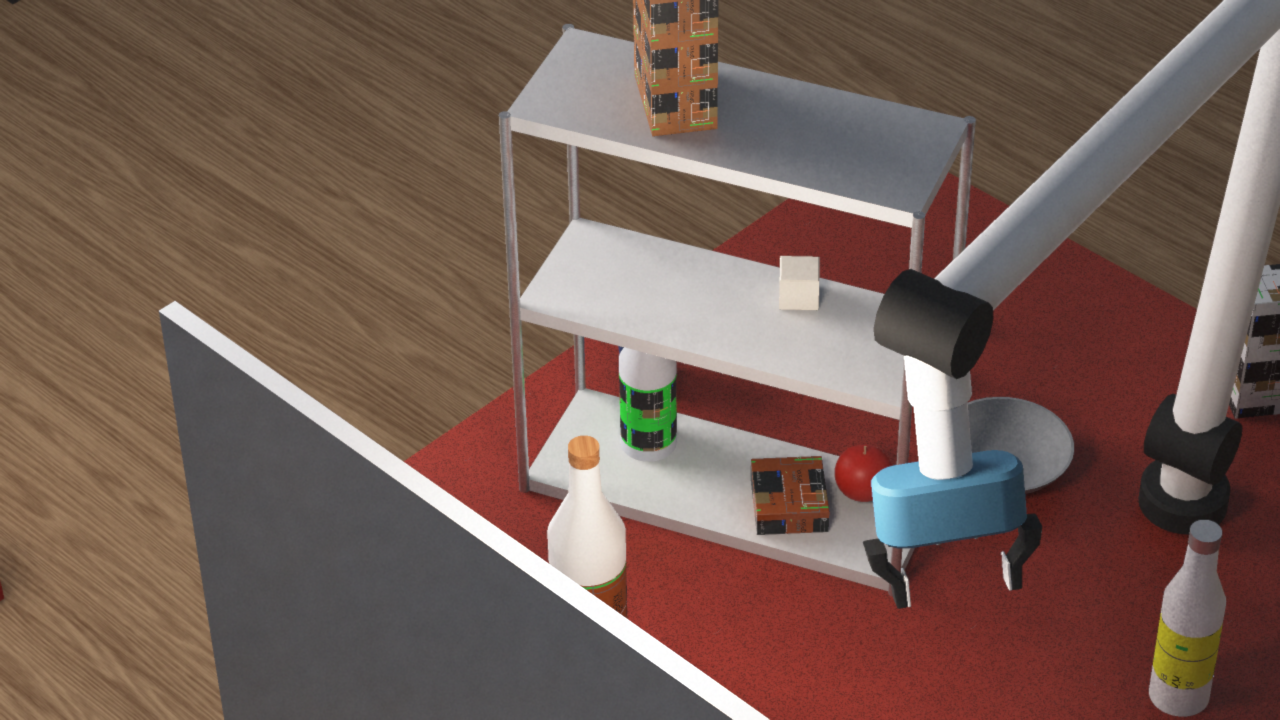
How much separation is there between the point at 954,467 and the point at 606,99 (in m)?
0.540

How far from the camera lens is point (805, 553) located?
3.072m

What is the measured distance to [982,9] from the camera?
5.425 metres

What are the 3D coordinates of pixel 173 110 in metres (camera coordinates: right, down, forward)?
(-0.828, -0.443, 5.225)

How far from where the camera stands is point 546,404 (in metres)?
3.272

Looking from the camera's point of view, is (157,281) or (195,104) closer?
(157,281)

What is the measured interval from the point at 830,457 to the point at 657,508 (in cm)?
20.2

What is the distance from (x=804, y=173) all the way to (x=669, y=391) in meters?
0.434

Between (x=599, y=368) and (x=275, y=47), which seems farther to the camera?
(x=275, y=47)

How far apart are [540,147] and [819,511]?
84.87 inches

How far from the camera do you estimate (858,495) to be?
3100 mm

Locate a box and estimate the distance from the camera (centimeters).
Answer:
(789, 495), 309.2 centimeters

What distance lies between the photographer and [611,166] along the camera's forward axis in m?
5.091

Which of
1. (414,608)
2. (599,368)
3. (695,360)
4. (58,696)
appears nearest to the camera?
(414,608)

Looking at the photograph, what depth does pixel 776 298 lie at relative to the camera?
3.003 meters

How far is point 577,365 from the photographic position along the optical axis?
3.239 metres

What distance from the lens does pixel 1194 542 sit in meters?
2.787

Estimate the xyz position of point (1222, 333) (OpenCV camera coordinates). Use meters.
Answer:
(0.588, -0.027, 2.974)
